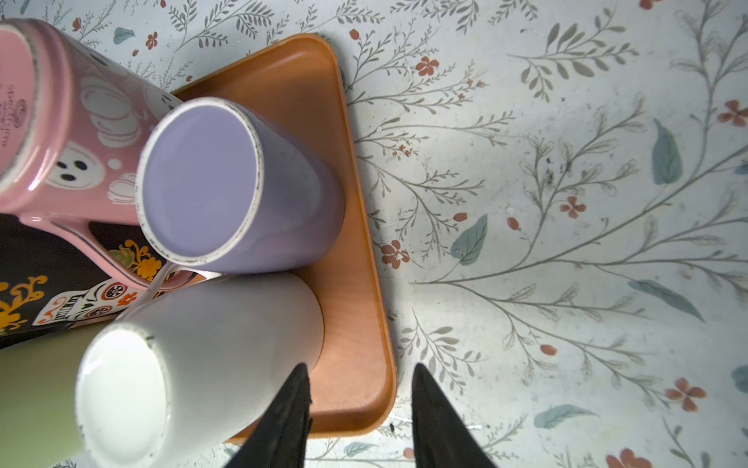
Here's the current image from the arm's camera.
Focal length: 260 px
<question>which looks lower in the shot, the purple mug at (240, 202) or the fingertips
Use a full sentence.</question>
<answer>In the shot, the fingertips appear lower than the purple mug at (240, 202).</answer>
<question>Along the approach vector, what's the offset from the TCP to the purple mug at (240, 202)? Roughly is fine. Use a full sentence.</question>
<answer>The forward offset of the purple mug at (240, 202) from the gripper's fingertips along the gripper's axis is 5 cm.</answer>
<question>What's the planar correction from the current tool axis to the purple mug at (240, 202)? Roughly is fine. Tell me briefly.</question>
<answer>Move 5 cm to the left and 5 cm up.</answer>
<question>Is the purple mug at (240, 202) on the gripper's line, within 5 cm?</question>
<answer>Nope.</answer>
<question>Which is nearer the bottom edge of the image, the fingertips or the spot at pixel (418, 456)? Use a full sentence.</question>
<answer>The spot at pixel (418, 456) is nearer the bottom of the image than the fingertips.</answer>
